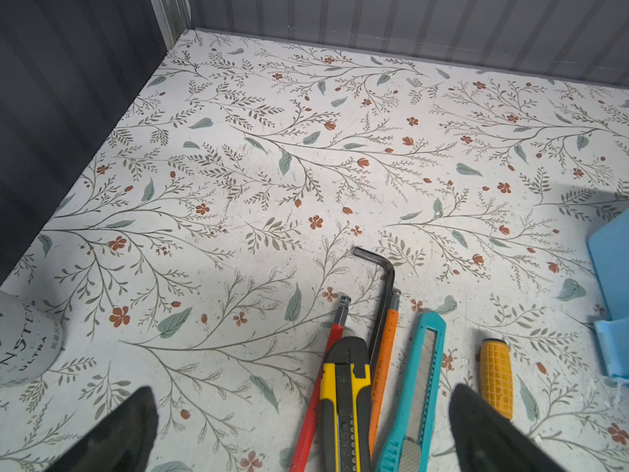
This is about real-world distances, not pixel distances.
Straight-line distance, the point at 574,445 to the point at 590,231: 22cm.
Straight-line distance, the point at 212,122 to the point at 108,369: 30cm.
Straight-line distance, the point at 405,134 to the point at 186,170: 29cm.
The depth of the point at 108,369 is 24cm.
